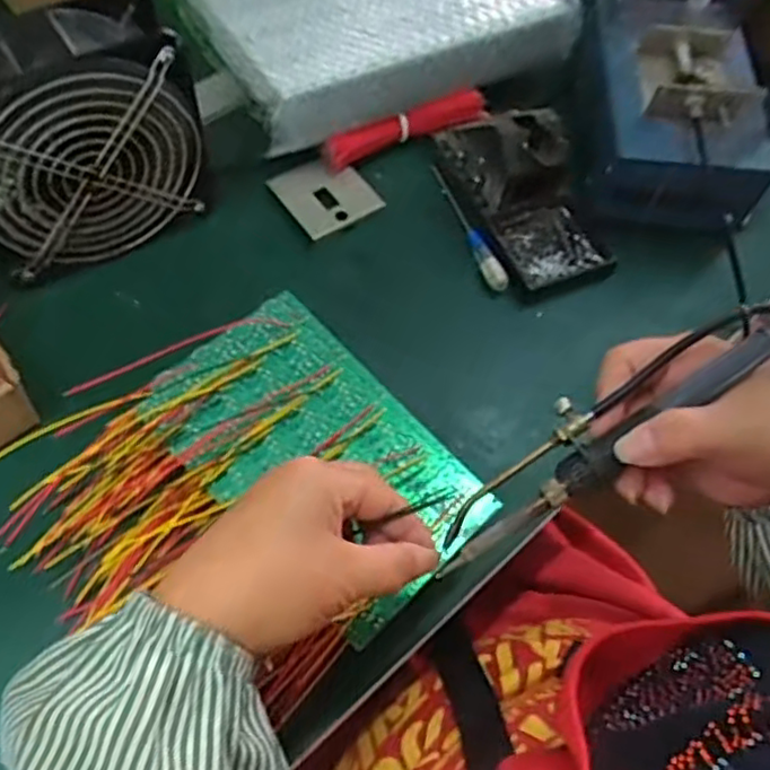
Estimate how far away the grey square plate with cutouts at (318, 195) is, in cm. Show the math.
Edges: (266, 182), (384, 205)
Real span ≈ 8.9 cm
Apparent span = √((384 - 266)² + (205 - 182)²) = 120 px
Focal length ≈ 730 px
Distance from the camera = focal length · real span / apparent span = 730 · 8.9 / 120 = 54.1 cm
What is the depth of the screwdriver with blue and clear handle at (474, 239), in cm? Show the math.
Edges: (430, 166), (503, 291)
Real span ≈ 10.8 cm
Apparent span = √((503 - 430)² + (291 - 166)²) = 145 px
Distance from the camera = focal length · real span / apparent span = 730 · 10.8 / 145 = 54.4 cm
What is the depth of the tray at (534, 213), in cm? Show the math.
Edges: (487, 116), (554, 290)
Real span ≈ 13.5 cm
Apparent span = √((554 - 487)² + (290 - 116)²) = 186 px
Distance from the camera = focal length · real span / apparent span = 730 · 13.5 / 186 = 53.0 cm
